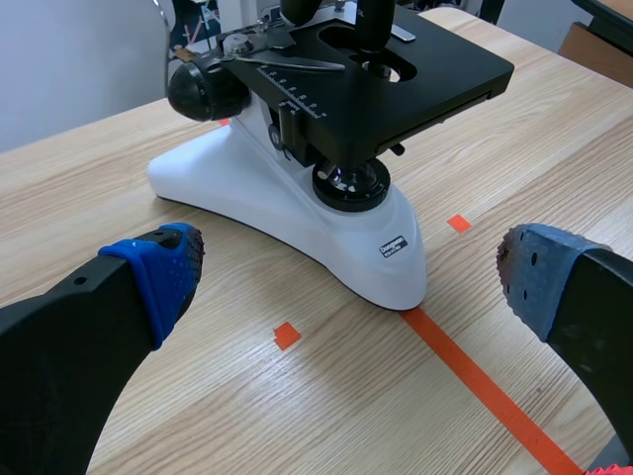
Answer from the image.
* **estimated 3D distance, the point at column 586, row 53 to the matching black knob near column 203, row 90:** 84.5 cm
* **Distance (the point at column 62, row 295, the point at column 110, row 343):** 1.7 cm
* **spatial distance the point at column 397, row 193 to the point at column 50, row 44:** 121.2 cm
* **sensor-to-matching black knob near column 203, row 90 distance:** 28.9 cm
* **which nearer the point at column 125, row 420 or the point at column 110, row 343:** The point at column 110, row 343
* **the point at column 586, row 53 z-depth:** 78.3 cm
